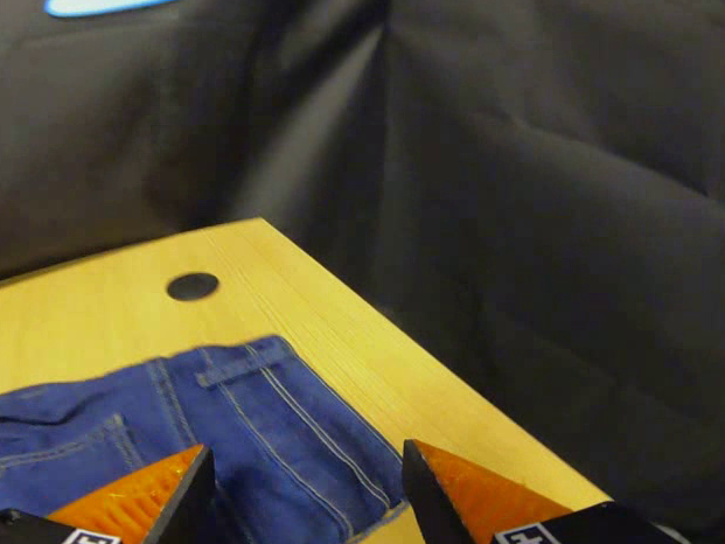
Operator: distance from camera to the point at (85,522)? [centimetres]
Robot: Close to 5.8 centimetres.
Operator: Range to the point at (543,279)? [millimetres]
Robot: It's 520 millimetres away.
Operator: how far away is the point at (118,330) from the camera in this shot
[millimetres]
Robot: 272 millimetres or so.
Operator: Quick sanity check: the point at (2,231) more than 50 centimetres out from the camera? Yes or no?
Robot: no
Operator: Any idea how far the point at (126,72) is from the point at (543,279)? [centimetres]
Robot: It's about 61.7 centimetres.
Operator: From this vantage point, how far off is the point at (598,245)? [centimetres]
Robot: The point at (598,245) sits about 44.9 centimetres away.
